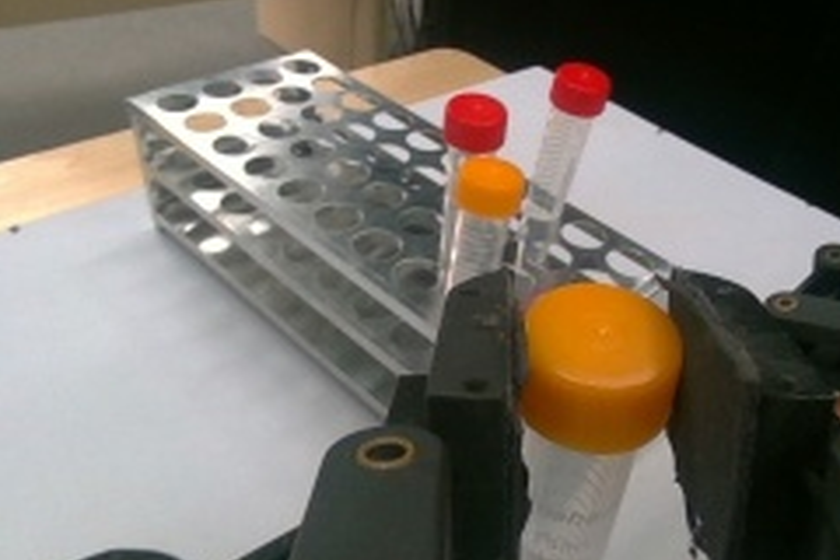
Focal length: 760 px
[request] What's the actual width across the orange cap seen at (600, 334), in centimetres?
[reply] Just about 1.9 centimetres.
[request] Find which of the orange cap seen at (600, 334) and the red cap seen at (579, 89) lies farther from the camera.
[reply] It would be the red cap.
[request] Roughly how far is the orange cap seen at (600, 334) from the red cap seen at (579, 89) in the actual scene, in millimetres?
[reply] Around 191 millimetres, point to point.
